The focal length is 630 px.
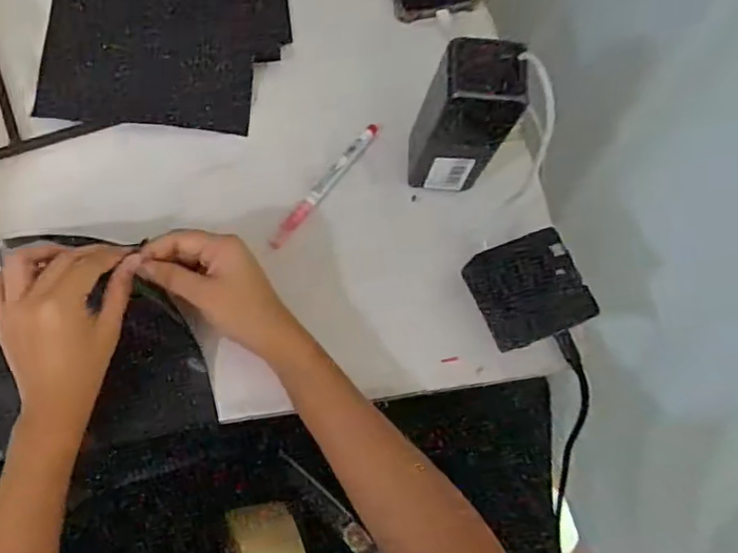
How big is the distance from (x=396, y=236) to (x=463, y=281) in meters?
0.065

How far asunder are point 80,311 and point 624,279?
0.643 m

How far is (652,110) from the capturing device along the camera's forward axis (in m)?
0.737

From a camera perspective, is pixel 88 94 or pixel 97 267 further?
pixel 88 94

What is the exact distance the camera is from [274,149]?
0.541 m

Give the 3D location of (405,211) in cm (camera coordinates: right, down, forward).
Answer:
(2.7, -5.3, 53.6)

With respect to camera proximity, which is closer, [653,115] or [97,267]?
[97,267]

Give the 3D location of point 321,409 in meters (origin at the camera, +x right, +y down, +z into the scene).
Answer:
(-0.035, 0.094, 0.438)

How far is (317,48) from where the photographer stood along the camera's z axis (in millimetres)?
574

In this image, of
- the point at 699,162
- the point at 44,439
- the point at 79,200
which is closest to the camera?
the point at 44,439

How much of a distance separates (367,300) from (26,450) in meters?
0.278

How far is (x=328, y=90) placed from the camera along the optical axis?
1.840ft

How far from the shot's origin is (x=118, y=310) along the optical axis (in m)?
0.406

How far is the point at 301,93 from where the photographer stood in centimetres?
55.8

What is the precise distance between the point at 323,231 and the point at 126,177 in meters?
0.172

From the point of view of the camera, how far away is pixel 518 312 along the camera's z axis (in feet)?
1.658

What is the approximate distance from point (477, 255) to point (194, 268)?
0.220 m

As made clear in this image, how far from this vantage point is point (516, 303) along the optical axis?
1.661 ft

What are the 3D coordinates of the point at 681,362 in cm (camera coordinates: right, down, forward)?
(32.9, 9.5, 74.3)

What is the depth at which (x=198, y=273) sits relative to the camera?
43.7 cm

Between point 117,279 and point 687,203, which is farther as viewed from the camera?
point 687,203

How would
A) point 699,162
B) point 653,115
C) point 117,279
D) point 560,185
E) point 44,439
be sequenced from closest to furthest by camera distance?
point 44,439, point 117,279, point 699,162, point 653,115, point 560,185

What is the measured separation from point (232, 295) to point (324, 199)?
136mm
